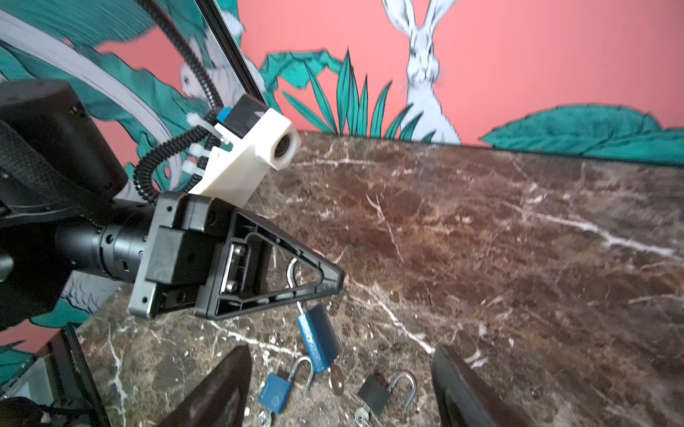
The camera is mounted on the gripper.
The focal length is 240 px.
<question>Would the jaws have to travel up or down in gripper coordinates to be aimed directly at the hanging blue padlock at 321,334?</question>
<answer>down</answer>
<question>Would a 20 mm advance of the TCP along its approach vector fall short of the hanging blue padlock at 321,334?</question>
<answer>yes</answer>
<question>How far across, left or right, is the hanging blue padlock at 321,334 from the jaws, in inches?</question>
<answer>left by 0.4</answer>
